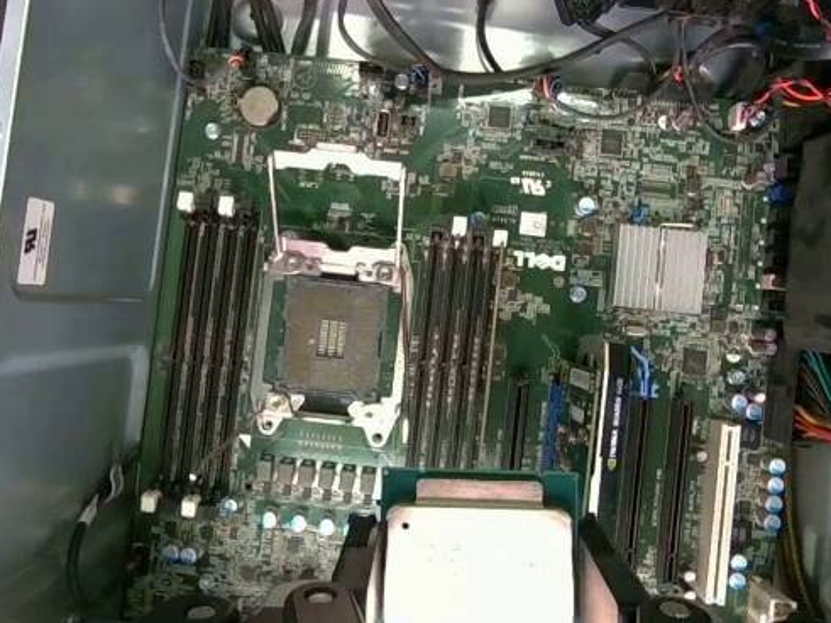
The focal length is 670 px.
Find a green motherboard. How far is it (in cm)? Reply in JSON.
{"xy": [425, 273], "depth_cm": 33.6}
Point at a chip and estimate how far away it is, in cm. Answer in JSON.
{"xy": [610, 137], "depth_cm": 34.1}
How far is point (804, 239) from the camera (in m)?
0.300
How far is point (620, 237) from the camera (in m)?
0.332
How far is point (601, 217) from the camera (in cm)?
34.0
